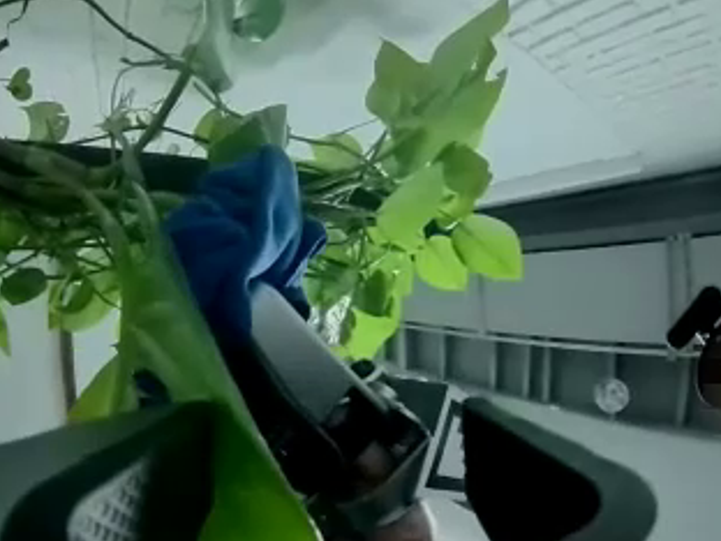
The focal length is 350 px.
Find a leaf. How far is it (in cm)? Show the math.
Location: (486, 241)
Edges: (454, 247), (518, 247)
Span in the image = 518 - 454 = 64 px
Real span ≈ 12.5 cm
Depth = focal length · real span / span in the image = 350 · 12.5 / 64 = 68.4 cm
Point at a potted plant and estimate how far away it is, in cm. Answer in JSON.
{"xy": [84, 218], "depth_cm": 35.6}
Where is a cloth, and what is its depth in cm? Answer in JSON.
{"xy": [239, 234], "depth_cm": 15.2}
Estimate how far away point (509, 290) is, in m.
2.266
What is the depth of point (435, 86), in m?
0.445
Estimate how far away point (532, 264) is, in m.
2.145
